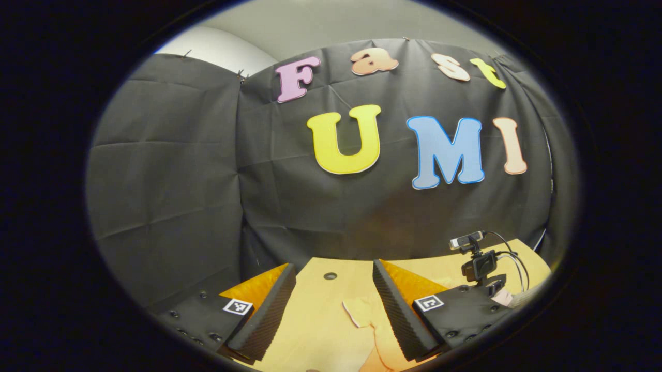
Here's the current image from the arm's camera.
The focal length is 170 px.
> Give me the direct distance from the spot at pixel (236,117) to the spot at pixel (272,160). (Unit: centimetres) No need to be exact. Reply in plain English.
Somewhere around 52 cm.
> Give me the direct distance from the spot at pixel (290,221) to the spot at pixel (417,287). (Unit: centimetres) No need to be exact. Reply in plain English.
Somewhere around 80 cm.
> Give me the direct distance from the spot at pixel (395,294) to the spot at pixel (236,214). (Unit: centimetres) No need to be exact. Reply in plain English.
Somewhere around 103 cm.
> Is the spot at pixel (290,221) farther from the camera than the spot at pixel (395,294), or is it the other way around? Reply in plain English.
The spot at pixel (290,221) lies farther out.
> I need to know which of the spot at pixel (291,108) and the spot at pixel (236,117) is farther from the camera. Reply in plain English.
the spot at pixel (236,117)
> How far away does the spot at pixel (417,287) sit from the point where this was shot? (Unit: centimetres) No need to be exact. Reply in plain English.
Maybe 8 cm.
